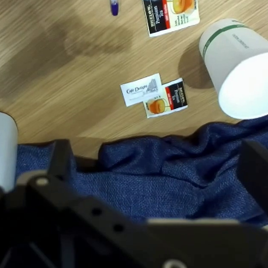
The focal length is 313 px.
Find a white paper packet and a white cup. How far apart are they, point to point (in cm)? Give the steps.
White paper packet: at (139, 91), depth: about 44.8 cm
White cup: at (250, 67), depth: about 31.6 cm
Gap across the image: about 9.3 cm
Depth gap = 44.8 - 31.6 = 13.2 cm
Distance = sqrt(gap across the image^2 + depth gap^2) = sqrt(9.3^2 + 13.2^2) = 16.1 cm
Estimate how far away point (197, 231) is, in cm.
9.2
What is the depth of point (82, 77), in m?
0.43
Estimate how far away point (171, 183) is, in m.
0.52
